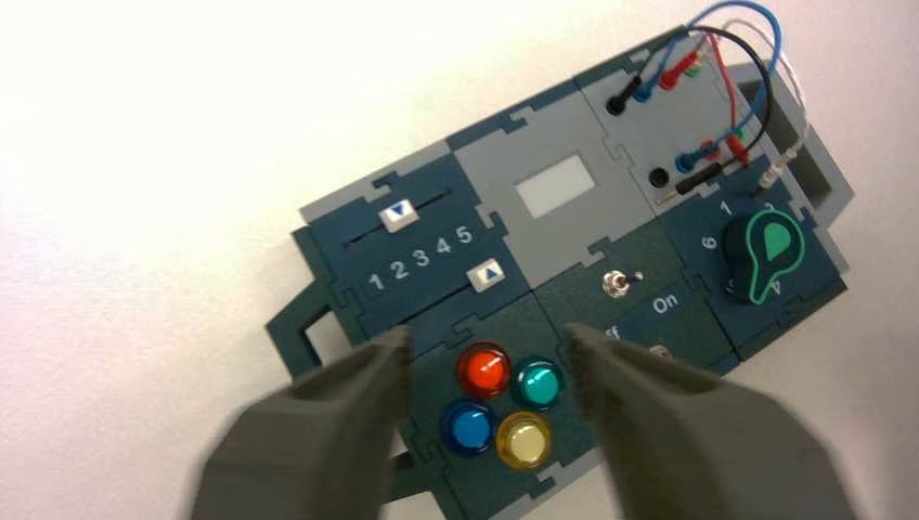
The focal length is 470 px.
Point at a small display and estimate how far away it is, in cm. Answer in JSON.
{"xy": [562, 187], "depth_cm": 30.2}
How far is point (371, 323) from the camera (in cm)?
27.2
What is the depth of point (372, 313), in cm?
27.3
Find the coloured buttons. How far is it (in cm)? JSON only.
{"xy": [483, 372], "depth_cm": 26.7}
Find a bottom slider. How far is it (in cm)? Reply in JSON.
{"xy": [488, 275], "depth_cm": 27.2}
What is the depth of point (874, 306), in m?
0.42
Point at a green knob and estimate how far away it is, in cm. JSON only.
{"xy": [768, 255], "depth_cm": 29.2}
